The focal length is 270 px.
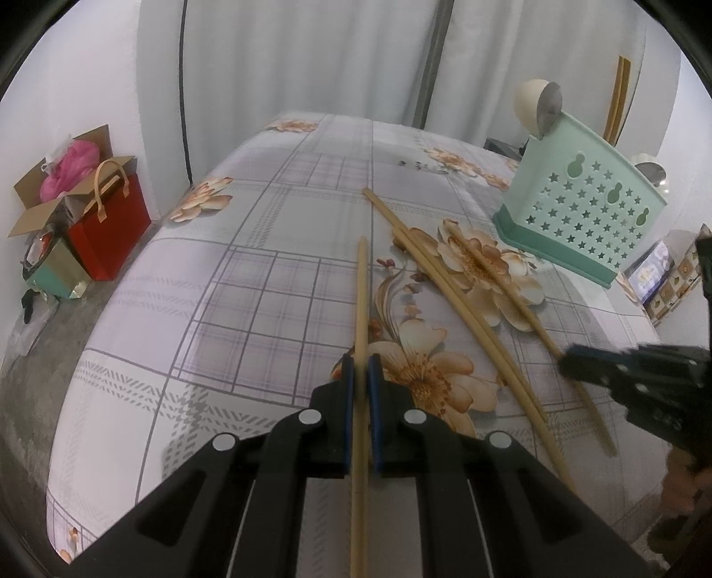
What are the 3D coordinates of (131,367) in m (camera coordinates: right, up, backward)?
(-0.119, -0.036, -0.105)

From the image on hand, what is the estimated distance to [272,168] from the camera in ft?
0.854

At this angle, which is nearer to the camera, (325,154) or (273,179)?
(273,179)

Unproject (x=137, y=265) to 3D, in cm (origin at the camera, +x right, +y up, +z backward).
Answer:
(-15.9, 2.5, -15.0)

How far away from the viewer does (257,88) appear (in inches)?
30.07

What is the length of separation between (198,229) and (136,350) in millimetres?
106

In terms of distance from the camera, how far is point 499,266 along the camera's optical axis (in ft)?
0.687

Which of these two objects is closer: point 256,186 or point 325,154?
point 256,186

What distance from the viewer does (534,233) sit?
220 millimetres

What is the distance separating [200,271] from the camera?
15.5cm

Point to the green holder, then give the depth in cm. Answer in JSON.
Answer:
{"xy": [579, 208], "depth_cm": 18.5}

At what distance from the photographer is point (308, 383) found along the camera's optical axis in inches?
4.85

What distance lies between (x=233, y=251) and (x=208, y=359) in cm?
8.1

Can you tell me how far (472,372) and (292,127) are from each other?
1.445 ft

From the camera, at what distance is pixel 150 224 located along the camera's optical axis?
0.868 meters

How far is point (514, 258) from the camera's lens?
0.727 ft

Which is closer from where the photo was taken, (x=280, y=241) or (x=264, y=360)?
(x=264, y=360)

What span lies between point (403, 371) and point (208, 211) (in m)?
0.194
